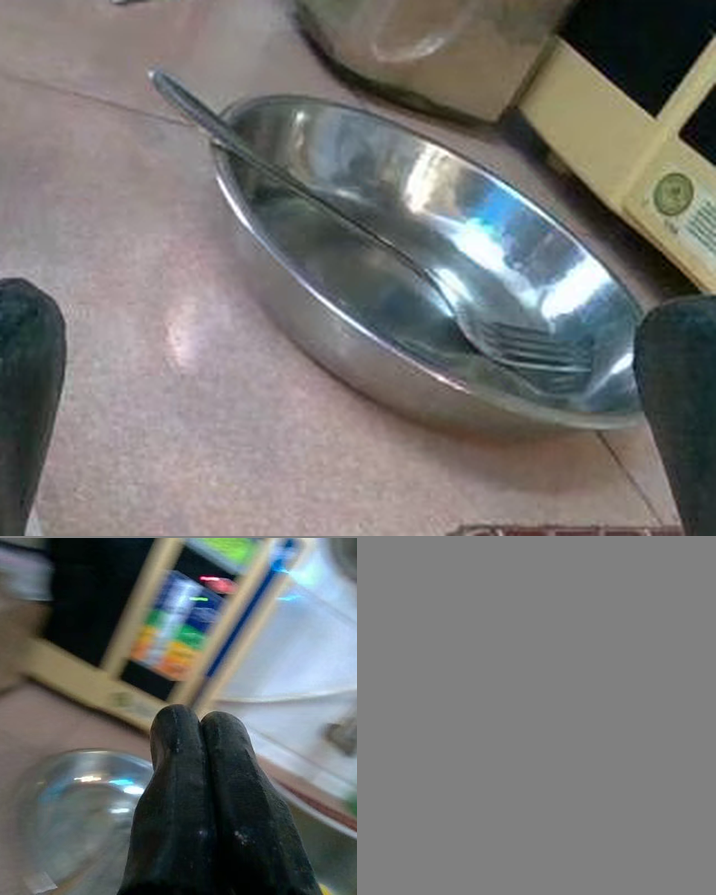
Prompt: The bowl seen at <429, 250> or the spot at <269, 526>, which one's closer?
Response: spot at <269, 526>

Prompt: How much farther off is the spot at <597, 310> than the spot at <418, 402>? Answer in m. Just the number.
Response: 0.076

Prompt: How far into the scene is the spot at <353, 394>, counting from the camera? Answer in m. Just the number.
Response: 0.248

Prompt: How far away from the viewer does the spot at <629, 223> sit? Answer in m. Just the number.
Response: 0.419

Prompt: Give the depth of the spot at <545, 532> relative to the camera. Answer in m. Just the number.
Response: 0.239

